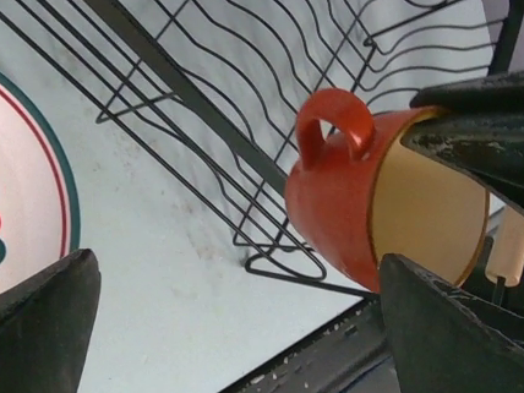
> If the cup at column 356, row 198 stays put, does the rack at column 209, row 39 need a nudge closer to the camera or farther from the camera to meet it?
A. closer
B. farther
A
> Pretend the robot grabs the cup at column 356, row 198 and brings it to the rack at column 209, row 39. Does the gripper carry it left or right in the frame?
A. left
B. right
A
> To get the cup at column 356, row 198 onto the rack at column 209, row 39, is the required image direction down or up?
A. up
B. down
A
